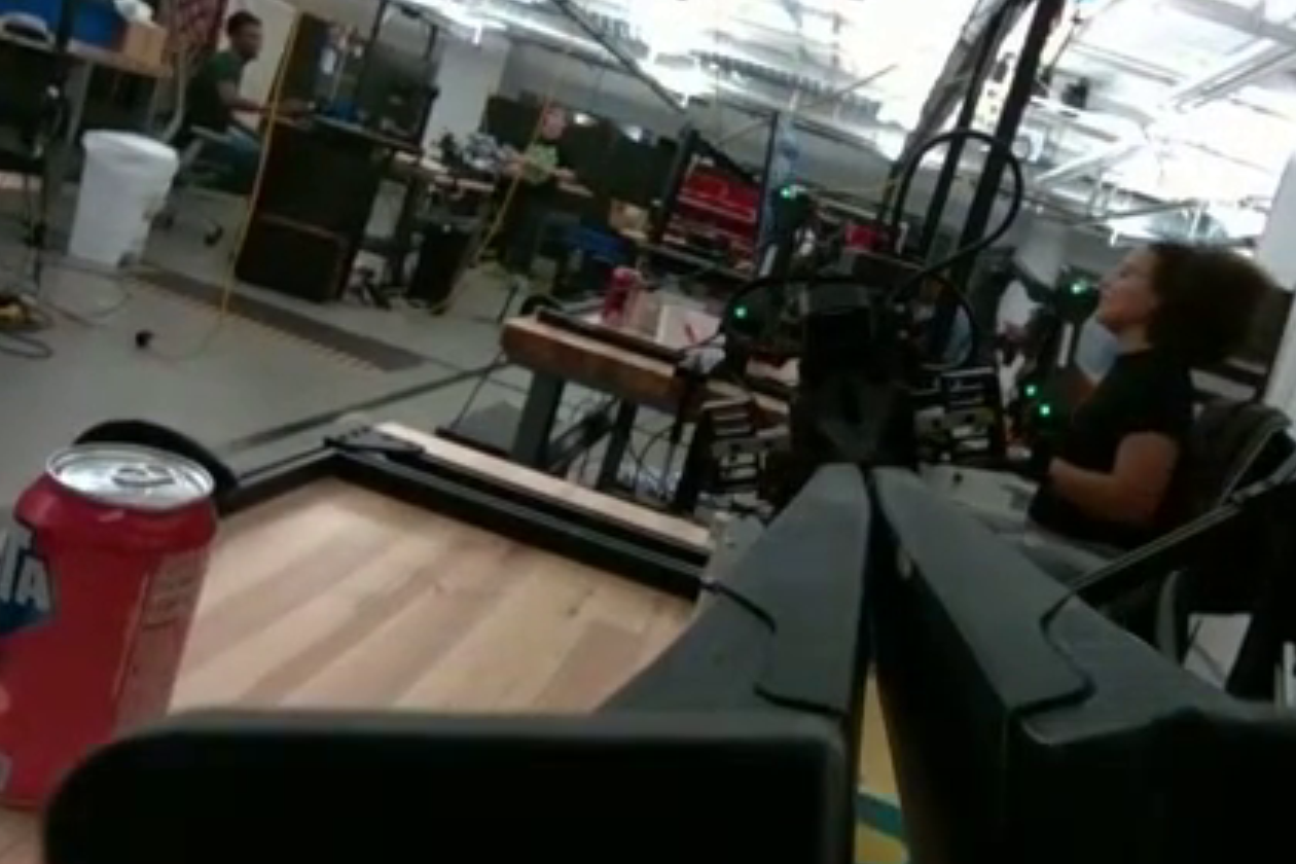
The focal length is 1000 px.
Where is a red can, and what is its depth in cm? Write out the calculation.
Position in the image: (94, 594)
Edges: (34, 805), (136, 449)
Apparent span = √((136 - 34)² + (805 - 449)²) = 370 px
Physical span ≈ 13.3 cm
Depth = focal length · physical span / apparent span = 1000 · 13.3 / 370 = 35.9 cm
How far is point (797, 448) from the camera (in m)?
0.60
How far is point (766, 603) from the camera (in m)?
0.07
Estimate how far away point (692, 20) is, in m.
5.42
